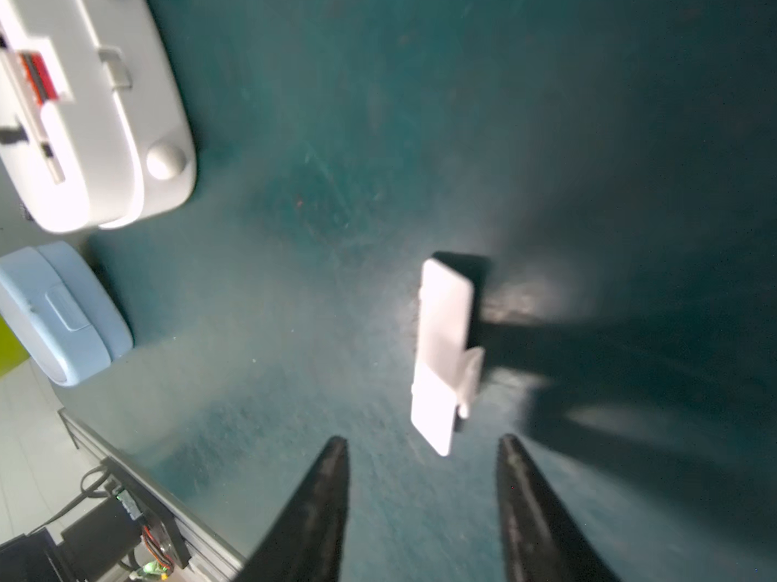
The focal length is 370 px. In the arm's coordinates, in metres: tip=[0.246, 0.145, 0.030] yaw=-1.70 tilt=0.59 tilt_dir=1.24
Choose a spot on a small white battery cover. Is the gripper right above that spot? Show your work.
Small white battery cover: pixel (441, 349)
Spot straight below the gripper: (449, 412)
Offset right in the picture ≈ -0.005 m
Offset up in the picture ≈ 0.020 m
Picture right, in the arm's axes = (cos(yaw), sin(yaw)) = (cos(-1.70), sin(-1.70)) = (-0.129, -0.992)
Picture up, in the arm's axes = (-sin(yaw), cos(yaw)) = (0.992, -0.129)
Move = offset right × picture right + offset up × picture up = -0.005 × (-0.129, -0.992) + 0.020 × (0.992, -0.129) = (0.020, 0.002) m
Target = tip + move = (0.246, 0.145) + (0.020, 0.002) = (0.266, 0.147) m
Length of the move = √(0.020² + 0.002²) = 0.02010 m
Lined up (within 0.02 m)? 0.02010 ≥ 0.02, so no
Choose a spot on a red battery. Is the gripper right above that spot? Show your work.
Red battery: pixel (37, 76)
Spot straight below the gripper: (449, 412)
Offset right in the picture ≈ -0.136 m
Offset up in the picture ≈ 0.089 m
Picture right, in the arm's axes = (cos(yaw), sin(yaw)) = (cos(-1.70), sin(-1.70)) = (-0.129, -0.992)
Picture up, in the arm's axes = (-sin(yaw), cos(yaw)) = (0.992, -0.129)
Move = offset right × picture right + offset up × picture up = -0.136 × (-0.129, -0.992) + 0.089 × (0.992, -0.129) = (0.106, 0.123) m
Target = tip + move = (0.246, 0.145) + (0.106, 0.123) = (0.352, 0.268) m
Length of the move = √(0.106² + 0.123²) = 0.162 m
Lined up (within 0.02 m)? 0.162 ≥ 0.02, so no
